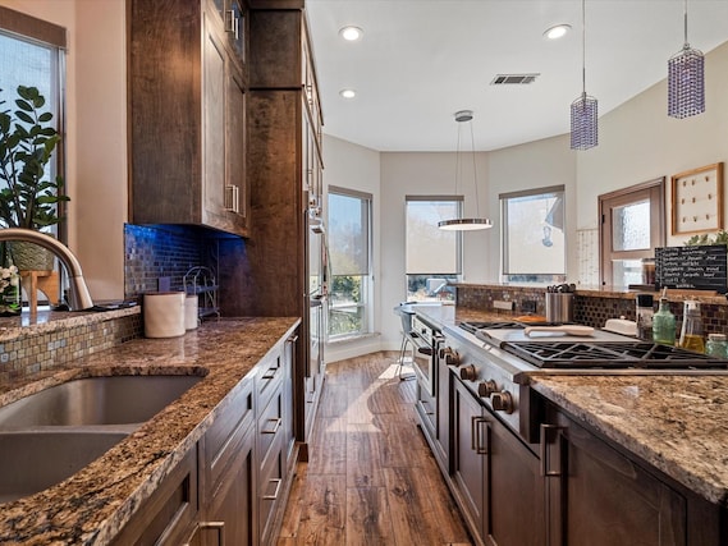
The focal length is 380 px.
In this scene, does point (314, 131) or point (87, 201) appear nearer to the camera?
point (87, 201)

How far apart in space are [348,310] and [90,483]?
5.00 m

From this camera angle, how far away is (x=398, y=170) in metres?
5.89

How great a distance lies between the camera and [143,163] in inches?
64.4

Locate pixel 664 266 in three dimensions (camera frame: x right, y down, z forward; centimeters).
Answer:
(135, -3, 180)

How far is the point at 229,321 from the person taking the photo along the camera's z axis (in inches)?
86.3

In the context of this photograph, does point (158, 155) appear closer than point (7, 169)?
No

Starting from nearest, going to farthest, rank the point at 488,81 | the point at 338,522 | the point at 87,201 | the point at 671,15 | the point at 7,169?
the point at 7,169
the point at 87,201
the point at 338,522
the point at 671,15
the point at 488,81

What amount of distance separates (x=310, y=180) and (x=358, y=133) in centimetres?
256

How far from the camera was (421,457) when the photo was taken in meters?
2.57

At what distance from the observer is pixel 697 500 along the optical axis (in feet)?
2.04

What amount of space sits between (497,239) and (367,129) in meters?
2.55

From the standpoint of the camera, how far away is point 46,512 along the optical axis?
45cm

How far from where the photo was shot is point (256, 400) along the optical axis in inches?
52.1

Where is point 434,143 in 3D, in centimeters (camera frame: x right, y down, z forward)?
(100, -185, 555)

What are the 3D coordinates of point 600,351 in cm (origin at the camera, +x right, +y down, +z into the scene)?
(78, 26, 131)

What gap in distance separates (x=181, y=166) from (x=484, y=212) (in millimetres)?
5089

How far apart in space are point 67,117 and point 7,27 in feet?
1.17

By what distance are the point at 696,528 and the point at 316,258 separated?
2.58m

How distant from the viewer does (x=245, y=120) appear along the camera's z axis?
7.60ft

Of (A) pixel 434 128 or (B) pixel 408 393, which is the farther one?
(A) pixel 434 128

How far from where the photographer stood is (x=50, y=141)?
1.28 metres

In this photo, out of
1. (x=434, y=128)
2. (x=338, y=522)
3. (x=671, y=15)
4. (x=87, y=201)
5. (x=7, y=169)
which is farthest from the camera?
(x=434, y=128)
